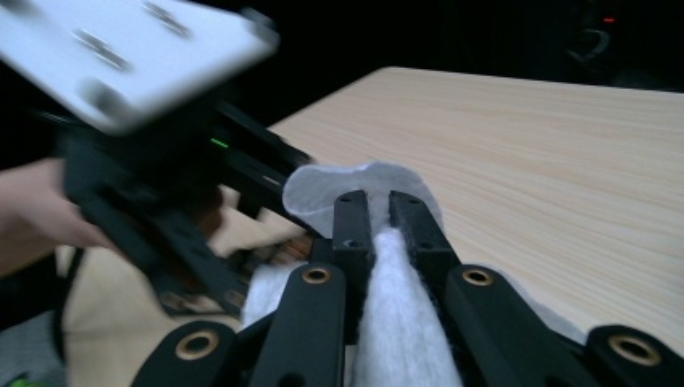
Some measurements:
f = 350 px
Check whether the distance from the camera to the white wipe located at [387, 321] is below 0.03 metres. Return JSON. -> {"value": false}
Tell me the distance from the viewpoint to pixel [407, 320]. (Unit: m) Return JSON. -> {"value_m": 0.067}
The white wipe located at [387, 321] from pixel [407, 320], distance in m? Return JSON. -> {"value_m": 0.004}
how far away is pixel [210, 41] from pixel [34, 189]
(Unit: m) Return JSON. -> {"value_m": 0.138}
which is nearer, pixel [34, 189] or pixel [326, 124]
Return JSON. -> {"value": "pixel [34, 189]"}
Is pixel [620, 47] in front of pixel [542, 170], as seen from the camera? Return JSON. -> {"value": false}
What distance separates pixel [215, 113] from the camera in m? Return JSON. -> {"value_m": 0.143}
